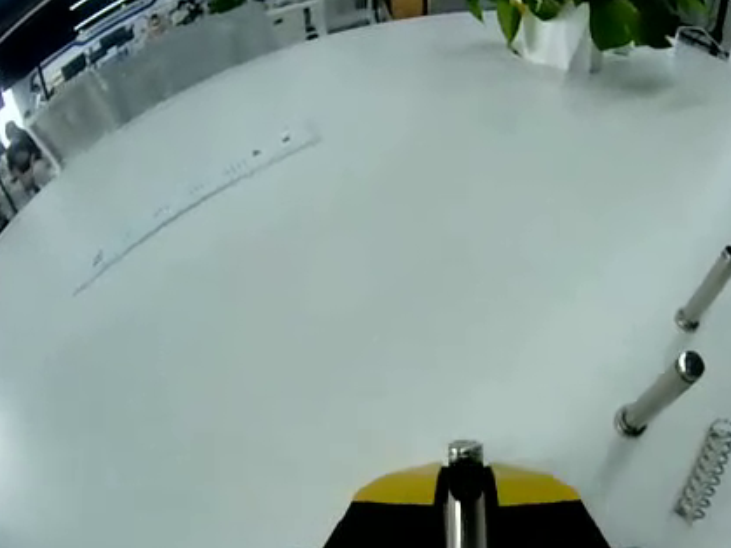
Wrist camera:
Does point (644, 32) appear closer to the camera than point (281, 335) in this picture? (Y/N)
N

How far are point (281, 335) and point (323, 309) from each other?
Estimated: 0.028 metres.

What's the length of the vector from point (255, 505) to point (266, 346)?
0.086 metres or so.

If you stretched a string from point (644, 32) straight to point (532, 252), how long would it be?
Roughly 0.509 metres.

